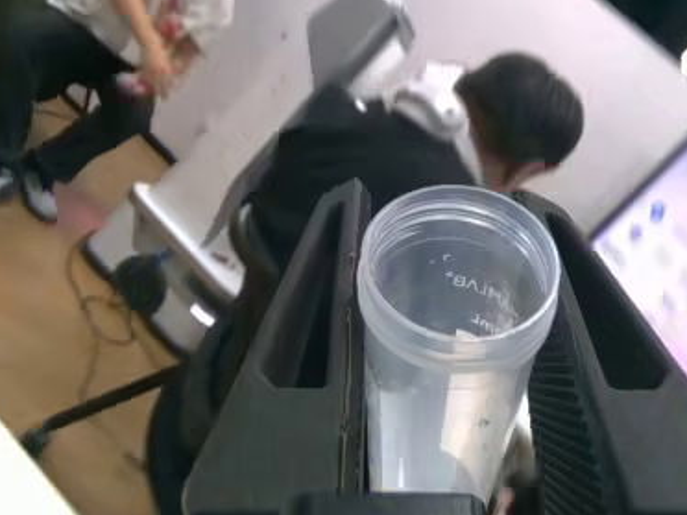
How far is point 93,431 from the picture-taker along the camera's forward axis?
1.490 metres

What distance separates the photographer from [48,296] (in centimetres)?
176.9

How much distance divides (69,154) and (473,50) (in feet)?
6.652

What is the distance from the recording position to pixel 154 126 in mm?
3615

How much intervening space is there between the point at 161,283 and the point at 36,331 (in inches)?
16.57

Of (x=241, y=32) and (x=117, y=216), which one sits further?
(x=241, y=32)

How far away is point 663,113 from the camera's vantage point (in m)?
2.828

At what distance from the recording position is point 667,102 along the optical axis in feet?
9.282

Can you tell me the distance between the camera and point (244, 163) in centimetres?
194.8

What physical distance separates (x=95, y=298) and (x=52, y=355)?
1.156ft

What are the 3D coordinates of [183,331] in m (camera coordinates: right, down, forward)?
(-0.503, 0.234, 1.966)

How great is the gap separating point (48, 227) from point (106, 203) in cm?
45.1

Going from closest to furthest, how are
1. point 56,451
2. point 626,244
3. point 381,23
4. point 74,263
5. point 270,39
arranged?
1. point 56,451
2. point 381,23
3. point 74,263
4. point 626,244
5. point 270,39

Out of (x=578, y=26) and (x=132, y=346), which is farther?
(x=578, y=26)

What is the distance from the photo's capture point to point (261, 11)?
3420 millimetres

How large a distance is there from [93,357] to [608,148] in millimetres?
2472

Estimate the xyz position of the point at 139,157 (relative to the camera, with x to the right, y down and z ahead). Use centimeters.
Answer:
(-105.5, -52.2, 319.9)

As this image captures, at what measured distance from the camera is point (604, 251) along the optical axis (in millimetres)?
2523

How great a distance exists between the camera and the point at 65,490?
4.283 ft

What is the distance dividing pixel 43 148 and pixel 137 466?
4.045 ft

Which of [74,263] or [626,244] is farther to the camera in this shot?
[626,244]

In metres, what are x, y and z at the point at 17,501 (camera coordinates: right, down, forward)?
(-0.174, 0.131, 0.341)

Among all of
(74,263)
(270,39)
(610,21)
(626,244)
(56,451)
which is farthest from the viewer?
(270,39)
